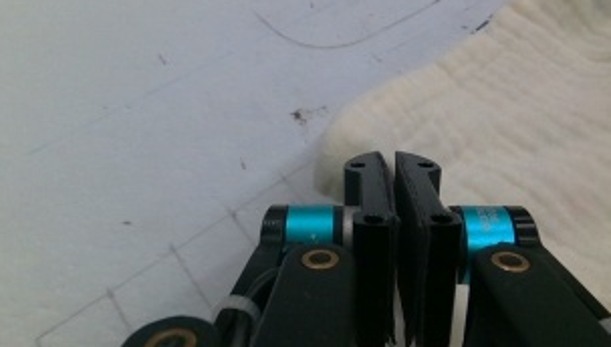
the surface at (x=426, y=15) depth	7 inches.
distance to the surface at (x=301, y=25) minus distance to the surface at (x=41, y=281)	2 inches.
the surface at (x=184, y=109) vs the surface at (x=190, y=239) nearer camera	The surface at (x=190, y=239).
the surface at (x=53, y=13) distance to camera	7 inches.
